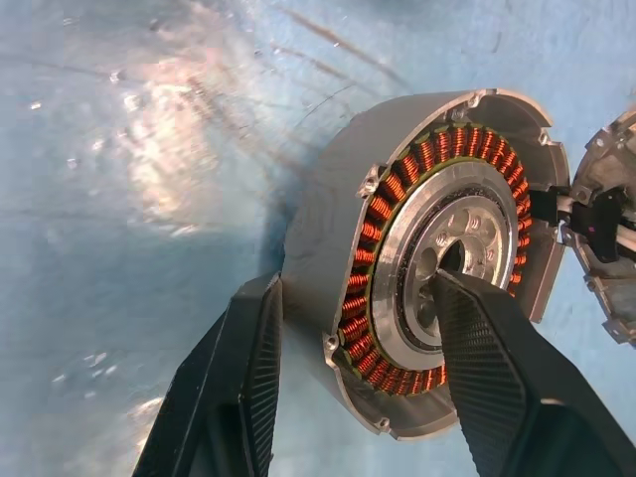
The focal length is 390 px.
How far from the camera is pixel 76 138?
94 mm

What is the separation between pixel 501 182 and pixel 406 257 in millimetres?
39

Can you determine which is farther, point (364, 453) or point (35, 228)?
point (364, 453)

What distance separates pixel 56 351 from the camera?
0.321 ft

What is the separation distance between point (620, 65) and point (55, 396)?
25.9cm

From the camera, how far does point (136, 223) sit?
0.102m

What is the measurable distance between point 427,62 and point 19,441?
0.165m

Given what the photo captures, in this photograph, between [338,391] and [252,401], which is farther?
[338,391]

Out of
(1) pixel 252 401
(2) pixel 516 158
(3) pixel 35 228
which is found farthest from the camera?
(2) pixel 516 158

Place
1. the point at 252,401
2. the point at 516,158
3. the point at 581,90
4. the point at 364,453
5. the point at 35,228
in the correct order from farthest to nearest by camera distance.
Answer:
the point at 581,90, the point at 364,453, the point at 516,158, the point at 35,228, the point at 252,401

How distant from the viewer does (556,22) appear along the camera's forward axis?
165 mm

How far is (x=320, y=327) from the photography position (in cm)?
8.9

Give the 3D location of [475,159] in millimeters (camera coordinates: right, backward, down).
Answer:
(44, -106, -22)

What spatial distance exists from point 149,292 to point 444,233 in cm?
8.2

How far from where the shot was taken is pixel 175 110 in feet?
0.340

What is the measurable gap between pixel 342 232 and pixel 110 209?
0.196ft

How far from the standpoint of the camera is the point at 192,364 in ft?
0.222

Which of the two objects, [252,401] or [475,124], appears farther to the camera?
[475,124]

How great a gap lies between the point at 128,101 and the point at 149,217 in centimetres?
3.0

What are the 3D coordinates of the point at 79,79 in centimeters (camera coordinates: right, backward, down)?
(-5.7, -9.3, -3.9)

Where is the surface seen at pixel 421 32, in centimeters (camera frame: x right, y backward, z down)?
(3.8, -13.5, -7.3)

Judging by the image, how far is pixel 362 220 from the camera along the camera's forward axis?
0.082 meters

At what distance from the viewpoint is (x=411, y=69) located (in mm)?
135
